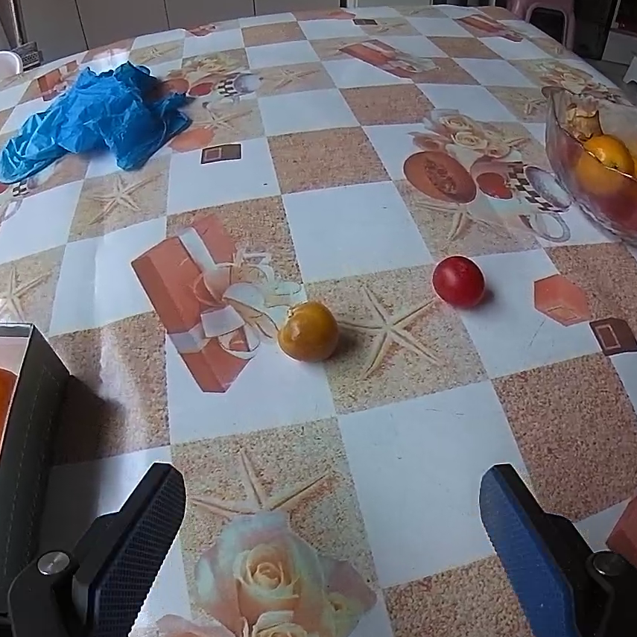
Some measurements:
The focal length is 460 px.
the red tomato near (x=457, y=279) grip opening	2 centimetres
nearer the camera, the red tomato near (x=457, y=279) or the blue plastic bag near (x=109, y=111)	the red tomato
